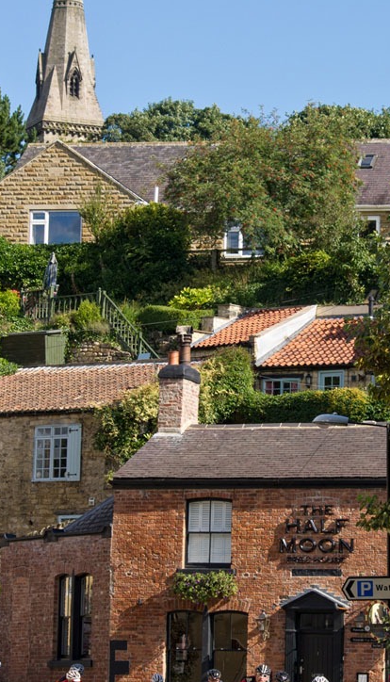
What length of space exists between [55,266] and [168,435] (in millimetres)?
24932

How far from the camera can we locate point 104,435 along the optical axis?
4669 centimetres

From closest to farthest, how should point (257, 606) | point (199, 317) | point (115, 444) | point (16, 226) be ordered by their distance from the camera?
point (257, 606), point (115, 444), point (199, 317), point (16, 226)

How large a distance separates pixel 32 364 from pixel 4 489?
793 centimetres

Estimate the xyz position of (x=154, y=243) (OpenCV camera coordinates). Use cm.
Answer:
(-177, -420, 6356)

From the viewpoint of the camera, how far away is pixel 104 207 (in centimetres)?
6634

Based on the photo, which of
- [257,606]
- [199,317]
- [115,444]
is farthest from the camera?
[199,317]

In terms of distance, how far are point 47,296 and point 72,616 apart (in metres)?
25.0

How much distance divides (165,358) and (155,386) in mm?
6643

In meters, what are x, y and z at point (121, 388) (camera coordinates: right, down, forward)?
(-2.44, 1.57, 48.51)

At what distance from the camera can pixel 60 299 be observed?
203 feet

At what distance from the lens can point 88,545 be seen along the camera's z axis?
129ft

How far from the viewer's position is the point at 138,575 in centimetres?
3720

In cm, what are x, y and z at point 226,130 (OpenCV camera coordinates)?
(136, -903, 6329)

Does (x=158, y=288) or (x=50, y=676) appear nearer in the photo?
(x=50, y=676)

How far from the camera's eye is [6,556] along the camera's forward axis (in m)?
43.2

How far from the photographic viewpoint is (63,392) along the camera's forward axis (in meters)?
49.4

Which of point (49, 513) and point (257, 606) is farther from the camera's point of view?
point (49, 513)

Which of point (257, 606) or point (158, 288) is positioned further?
point (158, 288)

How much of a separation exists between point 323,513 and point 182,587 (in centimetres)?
395

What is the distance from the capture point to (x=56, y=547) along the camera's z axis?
40808 millimetres

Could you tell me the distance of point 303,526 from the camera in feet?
119

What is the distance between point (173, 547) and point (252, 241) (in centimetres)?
2671
